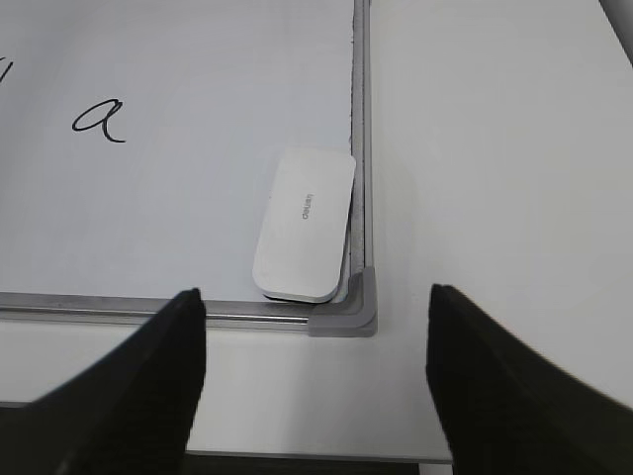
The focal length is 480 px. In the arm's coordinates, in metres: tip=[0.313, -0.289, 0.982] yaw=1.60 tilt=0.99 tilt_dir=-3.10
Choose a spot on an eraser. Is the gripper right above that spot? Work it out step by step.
Eraser: pixel (304, 224)
Going straight down, the gripper lands at: (313, 444)
Offset right in the image ≈ -0.006 m
Offset up in the image ≈ 0.149 m
Image right, in the arm's axes = (cos(yaw), sin(yaw)) = (cos(1.60), sin(1.60)) = (-0.029, 1.000)
Image up, in the arm's axes = (-sin(yaw), cos(yaw)) = (-1.000, -0.029)
Move = offset right × image right + offset up × image up = -0.006 × (-0.029, 1.000) + 0.149 × (-1.000, -0.029) = (-0.149, -0.010) m
Goal = tip + move = (0.313, -0.289) + (-0.149, -0.010) = (0.164, -0.299) m
Length of the move = √((-0.149)² + (-0.010)²) = 0.149 m
Lined up (within 0.02 m)? 0.149 ≥ 0.02, so no
